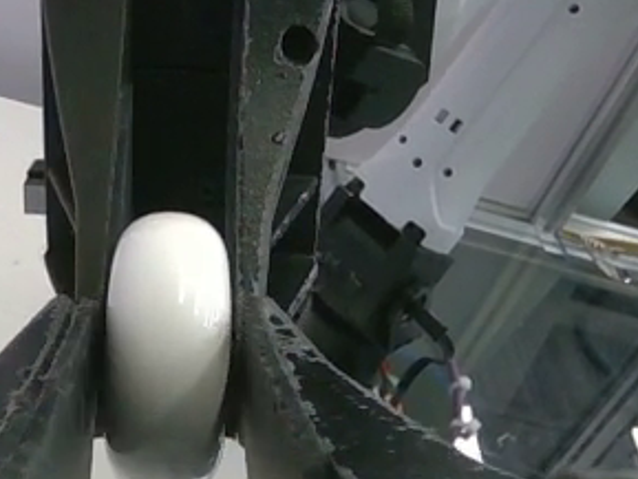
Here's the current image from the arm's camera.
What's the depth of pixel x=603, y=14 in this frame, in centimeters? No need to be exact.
49
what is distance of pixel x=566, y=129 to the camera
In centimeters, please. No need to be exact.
87
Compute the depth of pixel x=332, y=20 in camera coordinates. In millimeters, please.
196
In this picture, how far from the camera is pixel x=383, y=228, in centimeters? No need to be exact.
52
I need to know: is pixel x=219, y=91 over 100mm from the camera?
yes
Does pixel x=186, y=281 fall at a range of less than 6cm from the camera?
no
